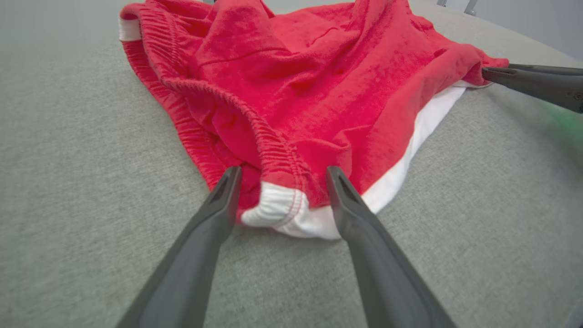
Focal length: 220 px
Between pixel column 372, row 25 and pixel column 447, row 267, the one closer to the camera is pixel column 447, row 267.
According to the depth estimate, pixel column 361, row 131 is 14 centimetres from the camera.
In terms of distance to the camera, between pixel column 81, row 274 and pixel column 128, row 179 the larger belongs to pixel column 128, row 179.
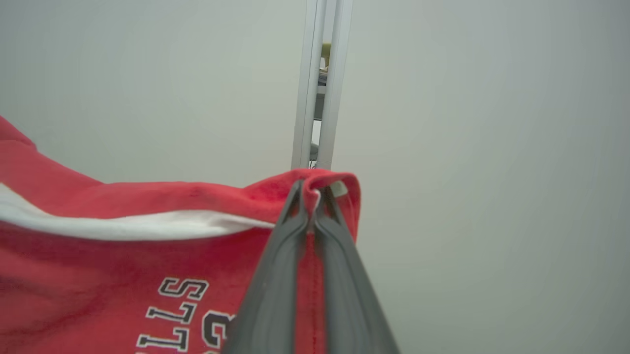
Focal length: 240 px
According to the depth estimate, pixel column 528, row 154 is 42 centimetres from the camera.
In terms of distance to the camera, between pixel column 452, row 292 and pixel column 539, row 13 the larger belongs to pixel column 452, row 292.
